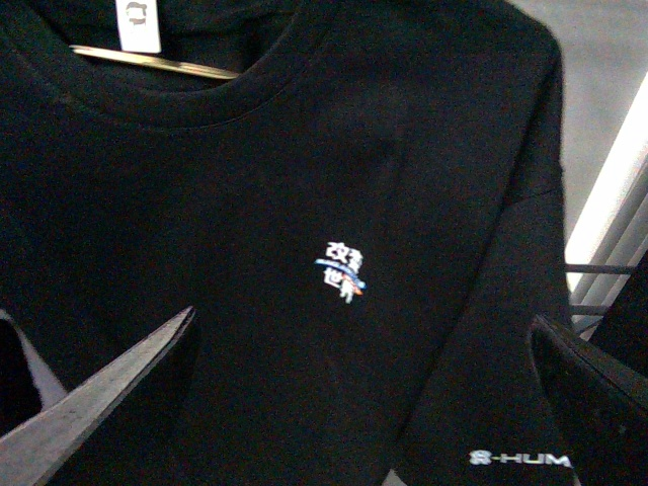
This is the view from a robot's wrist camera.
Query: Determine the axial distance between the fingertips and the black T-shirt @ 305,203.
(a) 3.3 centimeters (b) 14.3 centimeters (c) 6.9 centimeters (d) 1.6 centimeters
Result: b
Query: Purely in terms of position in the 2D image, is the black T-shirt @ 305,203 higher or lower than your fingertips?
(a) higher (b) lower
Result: a
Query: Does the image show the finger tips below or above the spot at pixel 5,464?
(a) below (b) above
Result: b
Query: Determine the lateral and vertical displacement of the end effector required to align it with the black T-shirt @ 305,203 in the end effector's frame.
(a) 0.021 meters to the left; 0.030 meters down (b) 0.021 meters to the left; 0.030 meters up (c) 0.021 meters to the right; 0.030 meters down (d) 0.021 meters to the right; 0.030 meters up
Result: a
